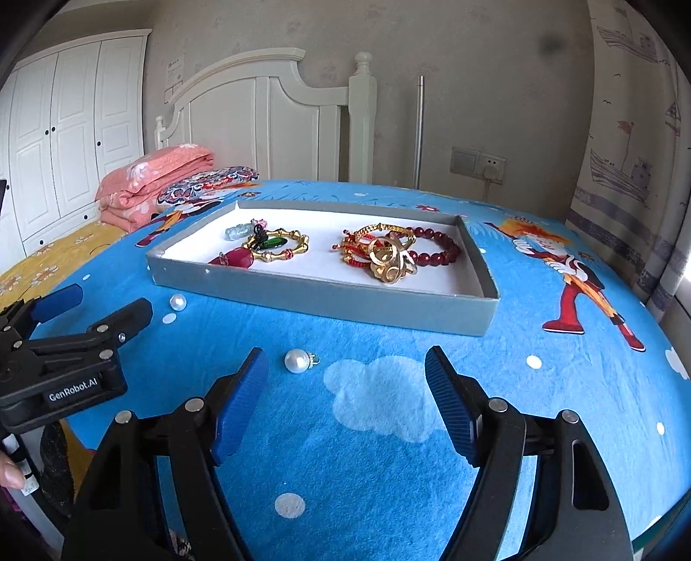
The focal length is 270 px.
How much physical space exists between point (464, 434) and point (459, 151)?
0.845m

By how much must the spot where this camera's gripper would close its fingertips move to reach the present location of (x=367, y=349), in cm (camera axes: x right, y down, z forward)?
(1.1, 0.2, 3.0)

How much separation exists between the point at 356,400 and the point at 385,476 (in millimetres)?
44

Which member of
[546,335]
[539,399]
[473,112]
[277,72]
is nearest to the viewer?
[539,399]

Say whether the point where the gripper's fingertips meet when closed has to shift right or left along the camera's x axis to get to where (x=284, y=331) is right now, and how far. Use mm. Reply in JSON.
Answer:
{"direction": "left", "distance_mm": 43}

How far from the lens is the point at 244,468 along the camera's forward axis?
0.302 ft

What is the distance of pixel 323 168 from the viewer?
897 millimetres

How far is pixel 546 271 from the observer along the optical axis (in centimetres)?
25.0

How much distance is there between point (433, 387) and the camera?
102mm

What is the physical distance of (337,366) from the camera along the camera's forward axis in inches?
5.81

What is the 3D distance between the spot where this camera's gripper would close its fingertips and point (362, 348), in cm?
3.2

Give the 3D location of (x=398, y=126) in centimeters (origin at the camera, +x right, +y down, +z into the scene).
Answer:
(16.6, -51.9, 74.8)

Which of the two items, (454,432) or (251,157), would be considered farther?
(251,157)

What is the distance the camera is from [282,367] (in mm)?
145

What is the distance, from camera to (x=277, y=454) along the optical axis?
100mm

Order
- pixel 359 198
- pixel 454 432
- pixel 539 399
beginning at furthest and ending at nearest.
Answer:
pixel 359 198
pixel 539 399
pixel 454 432

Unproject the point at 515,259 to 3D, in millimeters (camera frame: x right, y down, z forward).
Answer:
(201, -31, 272)

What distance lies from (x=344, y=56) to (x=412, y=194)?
2.233 ft

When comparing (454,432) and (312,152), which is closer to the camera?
(454,432)

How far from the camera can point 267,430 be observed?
0.363 feet

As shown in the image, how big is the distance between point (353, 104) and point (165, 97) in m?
1.512

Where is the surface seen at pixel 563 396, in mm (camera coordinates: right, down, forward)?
(136, 70, 115)

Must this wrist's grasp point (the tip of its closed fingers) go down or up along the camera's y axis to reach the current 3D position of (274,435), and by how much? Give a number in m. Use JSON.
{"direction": "down", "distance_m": 0.035}

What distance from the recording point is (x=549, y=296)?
20.7 cm

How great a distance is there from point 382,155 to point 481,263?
0.757m

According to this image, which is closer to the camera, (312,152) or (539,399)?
(539,399)

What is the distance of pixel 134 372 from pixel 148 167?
1112mm
